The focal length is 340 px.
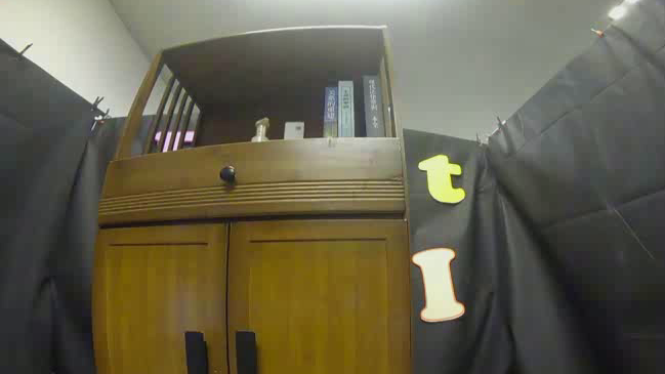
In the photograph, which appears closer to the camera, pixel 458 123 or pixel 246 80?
pixel 246 80

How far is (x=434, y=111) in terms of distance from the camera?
1846 millimetres

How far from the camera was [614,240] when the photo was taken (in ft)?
2.07

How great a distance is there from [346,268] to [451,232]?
976mm

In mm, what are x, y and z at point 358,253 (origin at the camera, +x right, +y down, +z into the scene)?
(37, 109, 465)

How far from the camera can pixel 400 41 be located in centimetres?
203.7

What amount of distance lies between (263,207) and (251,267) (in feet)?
0.35

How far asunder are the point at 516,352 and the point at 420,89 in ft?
5.66

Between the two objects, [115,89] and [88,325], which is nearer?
[88,325]

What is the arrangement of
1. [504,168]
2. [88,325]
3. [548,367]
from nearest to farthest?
1. [548,367]
2. [88,325]
3. [504,168]

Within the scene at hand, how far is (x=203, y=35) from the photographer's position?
2107mm

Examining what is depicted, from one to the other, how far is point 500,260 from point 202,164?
118.0 centimetres

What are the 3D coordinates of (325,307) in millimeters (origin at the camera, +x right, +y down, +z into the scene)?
(-11, 193, 435)

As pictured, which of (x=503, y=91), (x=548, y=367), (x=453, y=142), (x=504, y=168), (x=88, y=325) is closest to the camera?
(x=548, y=367)

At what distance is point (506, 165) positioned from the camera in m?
1.30

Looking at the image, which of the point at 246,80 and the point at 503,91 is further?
the point at 503,91

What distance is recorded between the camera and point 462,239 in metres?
1.29

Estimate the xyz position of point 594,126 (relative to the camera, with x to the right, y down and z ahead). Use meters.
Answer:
(0.771, -0.274, 0.758)

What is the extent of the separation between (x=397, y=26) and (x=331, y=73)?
142.4cm

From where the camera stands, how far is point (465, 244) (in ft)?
4.19

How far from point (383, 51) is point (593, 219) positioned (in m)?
0.76

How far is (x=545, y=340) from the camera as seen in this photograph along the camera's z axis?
796mm

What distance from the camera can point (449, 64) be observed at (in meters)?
2.09
